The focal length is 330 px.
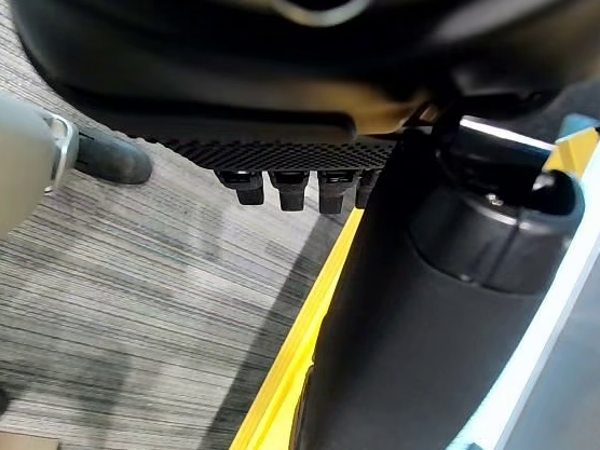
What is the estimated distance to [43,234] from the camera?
1.653 feet

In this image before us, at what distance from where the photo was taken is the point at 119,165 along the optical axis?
0.511 metres

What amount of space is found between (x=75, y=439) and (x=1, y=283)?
292 millimetres

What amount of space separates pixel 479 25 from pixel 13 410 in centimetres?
74.2

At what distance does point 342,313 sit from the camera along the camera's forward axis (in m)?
0.075

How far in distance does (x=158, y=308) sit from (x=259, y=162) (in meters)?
0.557

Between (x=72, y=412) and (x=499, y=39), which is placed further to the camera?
(x=72, y=412)

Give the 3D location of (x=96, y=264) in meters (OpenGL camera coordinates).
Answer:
(-0.324, -0.065, -0.537)

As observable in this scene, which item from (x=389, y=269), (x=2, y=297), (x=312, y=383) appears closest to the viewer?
(x=389, y=269)

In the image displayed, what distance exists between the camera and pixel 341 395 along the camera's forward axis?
3.05 inches

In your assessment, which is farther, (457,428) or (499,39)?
(457,428)

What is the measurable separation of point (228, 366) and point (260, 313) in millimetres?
121

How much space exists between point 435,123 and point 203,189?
22.12 inches

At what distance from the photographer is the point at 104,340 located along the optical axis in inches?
21.92

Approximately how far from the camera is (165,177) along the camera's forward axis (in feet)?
1.831

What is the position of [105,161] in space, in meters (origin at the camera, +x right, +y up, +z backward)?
(-0.287, 0.093, -0.501)

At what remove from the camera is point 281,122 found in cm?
6.3

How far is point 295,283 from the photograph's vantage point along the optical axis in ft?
2.262

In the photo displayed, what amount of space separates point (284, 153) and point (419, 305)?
0.194ft

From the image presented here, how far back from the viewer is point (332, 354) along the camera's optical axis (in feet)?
0.259

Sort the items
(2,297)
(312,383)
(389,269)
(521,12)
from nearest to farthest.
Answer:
(521,12) < (389,269) < (312,383) < (2,297)

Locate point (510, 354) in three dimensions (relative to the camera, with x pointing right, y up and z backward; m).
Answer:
(0.045, -0.028, -0.067)

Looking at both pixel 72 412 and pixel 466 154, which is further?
pixel 72 412
